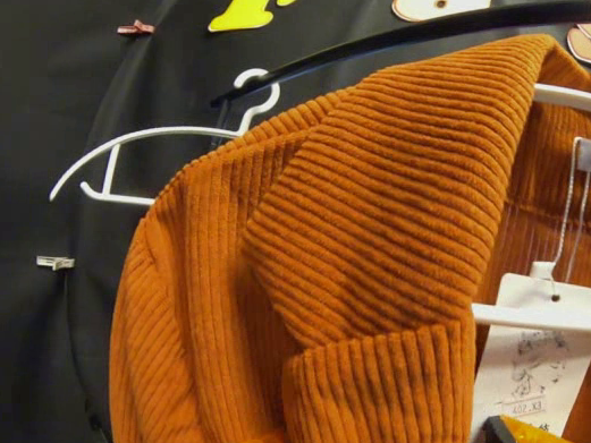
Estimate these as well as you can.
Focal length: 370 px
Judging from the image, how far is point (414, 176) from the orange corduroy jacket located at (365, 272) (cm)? around 3.1cm
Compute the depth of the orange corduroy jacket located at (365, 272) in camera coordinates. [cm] around 8.8cm
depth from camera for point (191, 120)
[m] around 0.839m
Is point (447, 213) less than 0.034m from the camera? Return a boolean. false
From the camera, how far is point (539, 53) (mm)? around 92mm
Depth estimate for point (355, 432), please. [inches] around 3.1in
